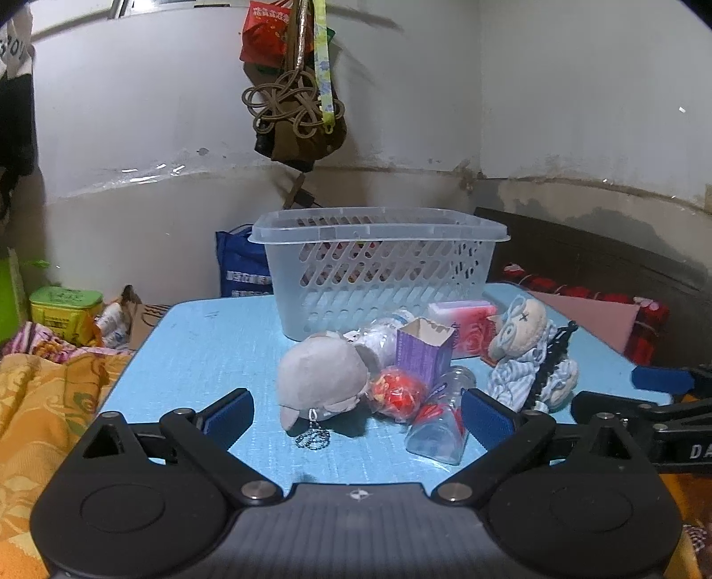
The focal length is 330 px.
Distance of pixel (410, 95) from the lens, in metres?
1.151 m.

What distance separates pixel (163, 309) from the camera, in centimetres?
104.5 cm.

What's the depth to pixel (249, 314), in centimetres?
43.7 cm.

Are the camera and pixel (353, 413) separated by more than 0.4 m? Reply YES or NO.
NO.

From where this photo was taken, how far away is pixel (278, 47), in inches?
29.4 in.

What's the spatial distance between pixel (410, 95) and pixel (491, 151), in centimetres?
46.3 cm.

